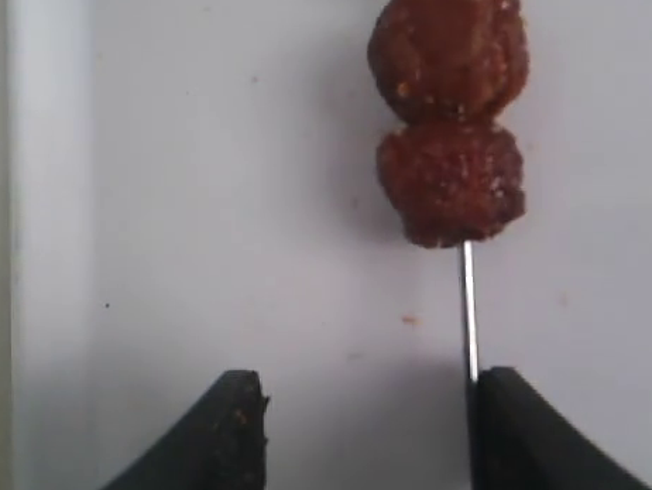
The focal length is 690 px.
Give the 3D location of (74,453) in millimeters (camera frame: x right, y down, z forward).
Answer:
(-64, 53, 185)

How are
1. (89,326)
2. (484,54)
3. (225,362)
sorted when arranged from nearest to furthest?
(484,54), (225,362), (89,326)

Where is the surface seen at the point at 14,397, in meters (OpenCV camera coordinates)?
(-0.084, 0.041, 0.196)

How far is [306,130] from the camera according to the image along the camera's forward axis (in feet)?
0.520

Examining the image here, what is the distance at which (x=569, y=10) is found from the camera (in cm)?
12.6

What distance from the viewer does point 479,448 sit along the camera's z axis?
0.373 feet

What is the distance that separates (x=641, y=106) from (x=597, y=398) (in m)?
0.052

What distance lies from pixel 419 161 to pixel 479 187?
1.1 centimetres

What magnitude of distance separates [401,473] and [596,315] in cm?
5.0

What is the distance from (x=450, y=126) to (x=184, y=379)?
9.3 centimetres

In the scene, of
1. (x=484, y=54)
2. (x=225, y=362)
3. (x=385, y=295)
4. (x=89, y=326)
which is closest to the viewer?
(x=484, y=54)

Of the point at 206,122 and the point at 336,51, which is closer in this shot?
the point at 336,51

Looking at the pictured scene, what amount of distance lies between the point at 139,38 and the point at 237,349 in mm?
91

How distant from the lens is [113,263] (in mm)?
190

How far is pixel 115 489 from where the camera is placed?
0.082 metres

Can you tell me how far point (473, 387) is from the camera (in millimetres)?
129

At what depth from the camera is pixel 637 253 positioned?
0.392 feet

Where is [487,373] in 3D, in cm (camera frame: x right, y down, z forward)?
(2.6, 2.1, 11.3)

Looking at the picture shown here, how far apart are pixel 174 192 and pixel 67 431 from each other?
0.068 metres

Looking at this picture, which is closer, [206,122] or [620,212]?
[620,212]

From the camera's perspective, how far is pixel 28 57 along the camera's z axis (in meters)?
0.201

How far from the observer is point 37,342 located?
192 millimetres

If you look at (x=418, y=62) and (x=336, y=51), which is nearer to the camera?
(x=418, y=62)
